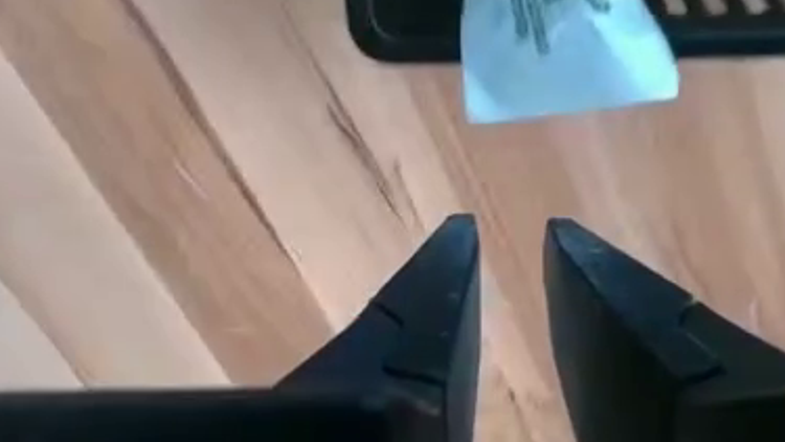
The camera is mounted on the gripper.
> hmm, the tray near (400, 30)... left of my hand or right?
left
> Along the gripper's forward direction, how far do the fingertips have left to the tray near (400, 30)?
19 mm
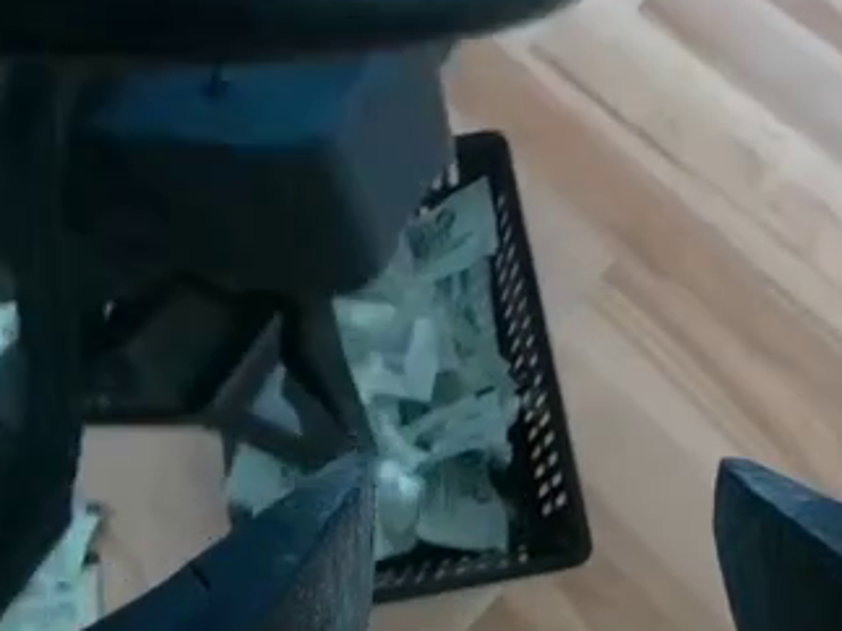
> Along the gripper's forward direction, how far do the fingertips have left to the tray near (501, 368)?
185 mm
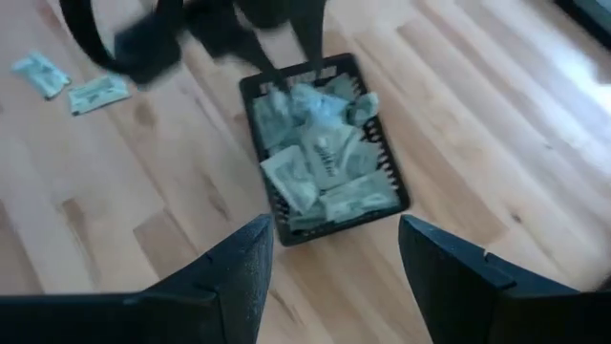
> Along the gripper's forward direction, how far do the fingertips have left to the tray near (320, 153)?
169 mm
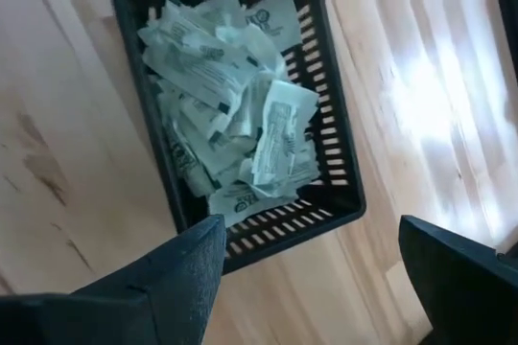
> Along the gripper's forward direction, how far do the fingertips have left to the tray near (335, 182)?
97 mm
